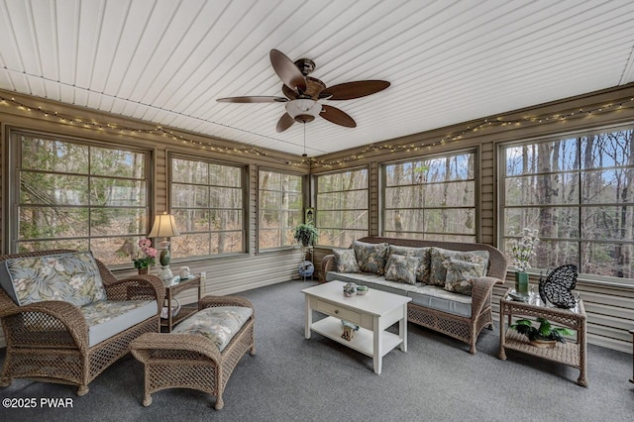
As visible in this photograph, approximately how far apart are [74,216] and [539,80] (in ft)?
18.6

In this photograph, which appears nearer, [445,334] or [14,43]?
[14,43]

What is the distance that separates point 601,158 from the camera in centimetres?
308

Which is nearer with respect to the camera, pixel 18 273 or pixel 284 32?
pixel 284 32

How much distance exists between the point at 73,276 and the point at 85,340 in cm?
93

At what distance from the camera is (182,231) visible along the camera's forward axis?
4.39 metres

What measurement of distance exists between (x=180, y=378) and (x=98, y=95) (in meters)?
3.17

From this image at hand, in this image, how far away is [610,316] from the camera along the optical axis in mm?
2889

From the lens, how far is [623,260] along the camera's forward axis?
293 centimetres

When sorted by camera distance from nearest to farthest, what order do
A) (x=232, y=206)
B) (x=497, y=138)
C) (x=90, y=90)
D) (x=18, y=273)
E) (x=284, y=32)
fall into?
(x=284, y=32)
(x=18, y=273)
(x=90, y=90)
(x=497, y=138)
(x=232, y=206)

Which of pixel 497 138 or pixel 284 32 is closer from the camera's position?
pixel 284 32

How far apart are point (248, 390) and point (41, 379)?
5.41ft

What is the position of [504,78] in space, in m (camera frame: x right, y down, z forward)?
(1.89, -1.33, 2.67)

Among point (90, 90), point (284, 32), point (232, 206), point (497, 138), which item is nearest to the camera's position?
point (284, 32)

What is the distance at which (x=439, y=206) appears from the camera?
169 inches

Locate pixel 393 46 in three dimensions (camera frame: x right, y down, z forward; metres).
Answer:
(0.62, -1.32, 2.13)

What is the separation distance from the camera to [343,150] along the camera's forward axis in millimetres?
5543

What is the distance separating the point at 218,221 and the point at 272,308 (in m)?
1.89

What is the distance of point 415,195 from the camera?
458cm

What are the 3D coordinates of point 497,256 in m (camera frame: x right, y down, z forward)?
(2.35, 0.58, 3.45)

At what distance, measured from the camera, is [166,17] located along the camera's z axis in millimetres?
1854

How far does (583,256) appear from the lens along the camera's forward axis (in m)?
3.15

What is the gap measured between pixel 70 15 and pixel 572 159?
5.08 metres
